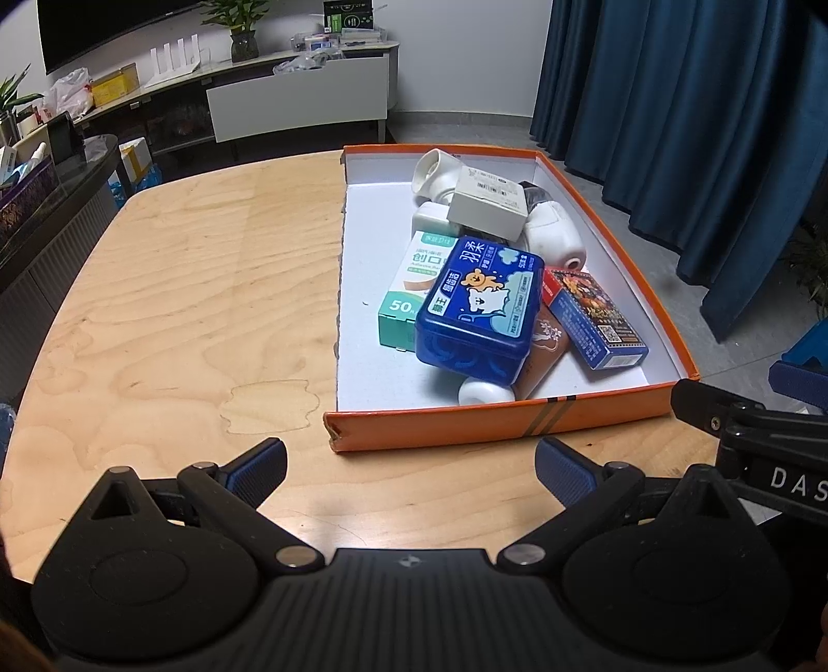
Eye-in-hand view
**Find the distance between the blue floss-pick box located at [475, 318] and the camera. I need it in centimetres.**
Roughly 19.5 centimetres.

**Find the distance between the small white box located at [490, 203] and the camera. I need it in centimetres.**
Roughly 27.4 centimetres.

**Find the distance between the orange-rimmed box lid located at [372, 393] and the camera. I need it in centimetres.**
Roughly 24.7 centimetres.

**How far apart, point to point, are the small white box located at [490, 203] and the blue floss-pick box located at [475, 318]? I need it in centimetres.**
Just about 12.7 centimetres.

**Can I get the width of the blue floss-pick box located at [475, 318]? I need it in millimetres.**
Something like 58 millimetres.

